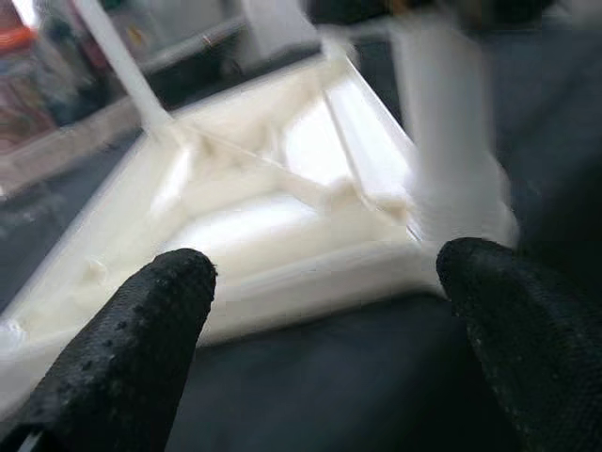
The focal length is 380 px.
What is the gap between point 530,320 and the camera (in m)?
0.070

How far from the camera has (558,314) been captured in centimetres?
6.5

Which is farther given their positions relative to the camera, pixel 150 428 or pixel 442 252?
pixel 442 252

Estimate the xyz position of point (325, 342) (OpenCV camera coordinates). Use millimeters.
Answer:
(13, 68, 222)

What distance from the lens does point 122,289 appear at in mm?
77

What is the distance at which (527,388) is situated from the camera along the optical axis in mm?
68

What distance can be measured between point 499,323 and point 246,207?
0.916 ft

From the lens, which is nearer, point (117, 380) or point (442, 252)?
point (117, 380)

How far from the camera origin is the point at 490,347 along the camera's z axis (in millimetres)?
78

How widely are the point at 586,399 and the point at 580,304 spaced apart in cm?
1.6

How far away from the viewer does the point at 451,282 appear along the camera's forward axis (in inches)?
3.61

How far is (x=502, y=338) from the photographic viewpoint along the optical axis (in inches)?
2.98

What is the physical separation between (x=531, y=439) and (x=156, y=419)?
0.211 ft

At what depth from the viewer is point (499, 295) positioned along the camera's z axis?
0.076m

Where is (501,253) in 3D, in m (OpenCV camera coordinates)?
(0.042, 0.006, 0.082)

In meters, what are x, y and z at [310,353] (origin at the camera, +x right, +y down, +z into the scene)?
(0.004, 0.074, 0.221)

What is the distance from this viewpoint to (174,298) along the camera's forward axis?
0.079 metres

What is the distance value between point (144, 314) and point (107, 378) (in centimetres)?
1.3

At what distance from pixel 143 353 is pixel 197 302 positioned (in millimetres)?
26

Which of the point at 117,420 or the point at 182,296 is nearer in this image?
the point at 117,420
